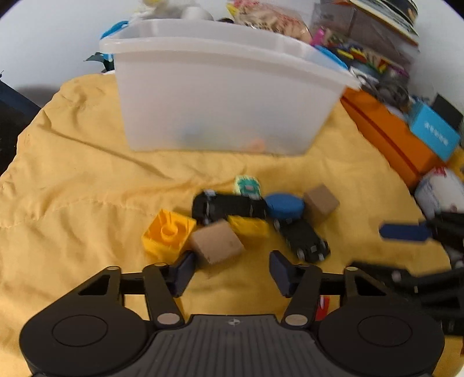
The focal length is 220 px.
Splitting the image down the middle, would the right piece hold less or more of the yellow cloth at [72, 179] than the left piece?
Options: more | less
less

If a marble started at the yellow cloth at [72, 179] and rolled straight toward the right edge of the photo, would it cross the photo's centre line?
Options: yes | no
yes

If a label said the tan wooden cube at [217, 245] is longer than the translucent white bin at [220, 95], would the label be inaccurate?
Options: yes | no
yes

